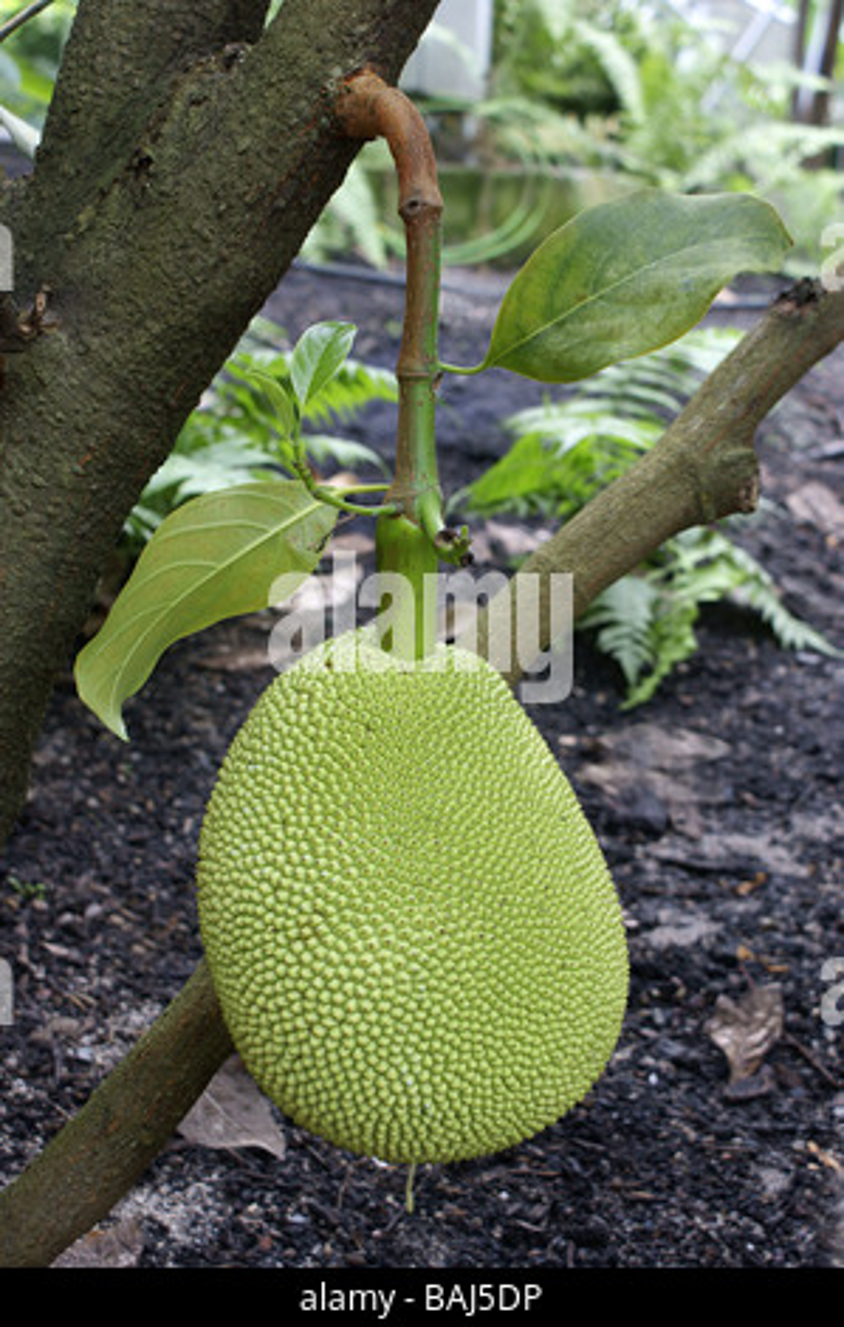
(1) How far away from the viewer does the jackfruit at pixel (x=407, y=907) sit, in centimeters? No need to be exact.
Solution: About 116 centimeters.
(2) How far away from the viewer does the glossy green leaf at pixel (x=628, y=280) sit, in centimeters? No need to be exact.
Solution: About 117 centimeters.
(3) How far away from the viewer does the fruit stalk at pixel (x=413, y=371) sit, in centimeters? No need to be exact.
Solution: About 112 centimeters.
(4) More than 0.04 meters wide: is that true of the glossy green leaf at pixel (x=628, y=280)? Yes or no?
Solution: Yes.
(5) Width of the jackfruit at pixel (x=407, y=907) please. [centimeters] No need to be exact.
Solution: About 23 centimeters.
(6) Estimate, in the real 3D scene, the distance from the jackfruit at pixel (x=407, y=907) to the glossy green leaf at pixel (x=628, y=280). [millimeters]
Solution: About 374 millimeters.
